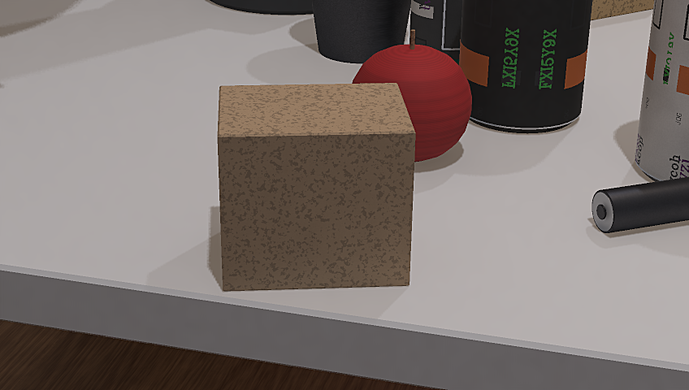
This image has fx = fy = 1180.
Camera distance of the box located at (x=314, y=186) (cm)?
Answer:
49.3 centimetres
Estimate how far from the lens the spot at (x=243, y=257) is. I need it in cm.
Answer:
50.4 centimetres
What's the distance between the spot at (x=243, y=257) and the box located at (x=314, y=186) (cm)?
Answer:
4.5 centimetres
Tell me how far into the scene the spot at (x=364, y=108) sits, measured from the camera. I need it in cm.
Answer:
51.0 centimetres
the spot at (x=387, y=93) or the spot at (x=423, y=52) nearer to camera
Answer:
the spot at (x=387, y=93)
